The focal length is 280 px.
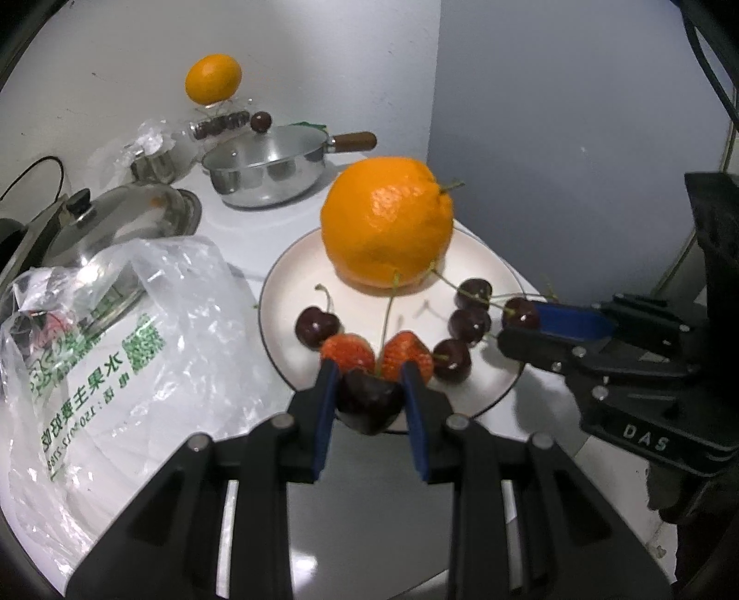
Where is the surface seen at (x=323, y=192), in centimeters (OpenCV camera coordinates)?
(-5.7, -13.6, 34.1)

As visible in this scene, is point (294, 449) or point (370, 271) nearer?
point (294, 449)

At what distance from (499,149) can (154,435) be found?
53.4 centimetres

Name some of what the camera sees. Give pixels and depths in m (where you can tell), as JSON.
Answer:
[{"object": "wooden handle", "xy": [354, 141], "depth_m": 0.335}, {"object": "dark cherry", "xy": [369, 406], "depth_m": 0.105}, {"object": "steel lid", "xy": [124, 217]}, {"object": "crumpled plastic bag", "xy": [138, 332], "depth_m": 0.189}]

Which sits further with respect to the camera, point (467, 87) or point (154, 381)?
point (467, 87)

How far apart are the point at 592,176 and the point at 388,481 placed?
0.40m

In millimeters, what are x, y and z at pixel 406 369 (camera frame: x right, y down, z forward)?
(16, 29, 114)

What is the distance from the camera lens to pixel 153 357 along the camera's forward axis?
6.92 inches

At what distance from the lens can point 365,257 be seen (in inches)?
6.64

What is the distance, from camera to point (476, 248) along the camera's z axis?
0.728 ft

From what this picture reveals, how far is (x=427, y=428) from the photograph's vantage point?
7.7 cm

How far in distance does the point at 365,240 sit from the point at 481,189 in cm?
37.3

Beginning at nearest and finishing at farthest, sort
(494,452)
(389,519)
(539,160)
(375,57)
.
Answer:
1. (494,452)
2. (389,519)
3. (539,160)
4. (375,57)

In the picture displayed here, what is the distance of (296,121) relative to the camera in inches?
20.65

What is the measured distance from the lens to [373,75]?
0.51m

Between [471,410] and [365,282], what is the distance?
0.11 m

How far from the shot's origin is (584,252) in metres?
0.31

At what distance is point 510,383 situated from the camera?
0.14 meters
